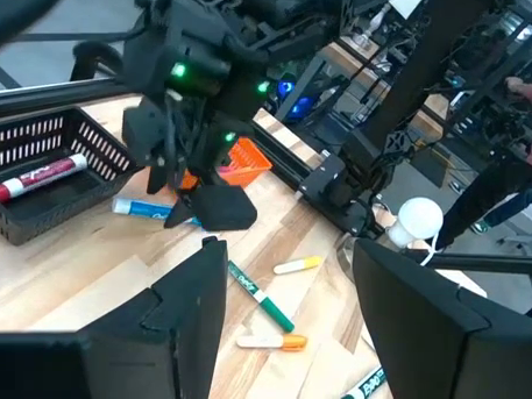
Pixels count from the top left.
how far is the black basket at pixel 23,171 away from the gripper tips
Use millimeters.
385 mm.
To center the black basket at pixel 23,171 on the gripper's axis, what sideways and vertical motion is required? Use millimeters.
Left: 259 mm, down: 57 mm.
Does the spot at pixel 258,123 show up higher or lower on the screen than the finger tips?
Higher.
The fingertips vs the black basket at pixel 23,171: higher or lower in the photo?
Lower.
